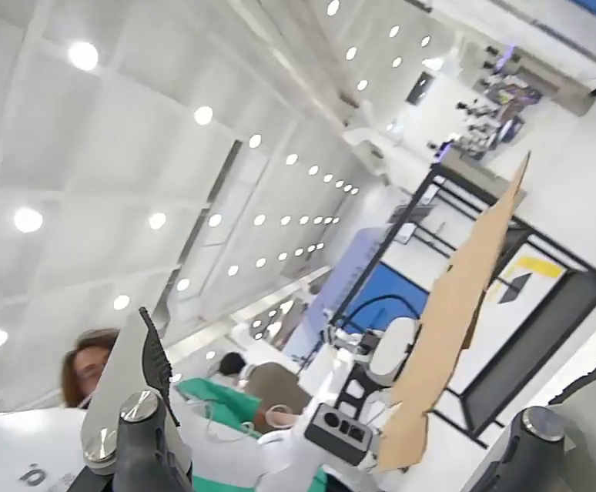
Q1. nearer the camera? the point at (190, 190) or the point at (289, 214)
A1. The point at (190, 190), it seems.

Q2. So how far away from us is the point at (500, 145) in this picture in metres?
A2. Its depth is about 5.2 m.

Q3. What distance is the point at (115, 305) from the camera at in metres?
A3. It's roughly 4.6 m from the lens.

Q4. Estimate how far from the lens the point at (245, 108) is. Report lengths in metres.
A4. I'd estimate 5.2 m.

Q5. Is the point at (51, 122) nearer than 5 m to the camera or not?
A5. yes

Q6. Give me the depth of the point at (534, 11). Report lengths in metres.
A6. 3.4 m from the camera.

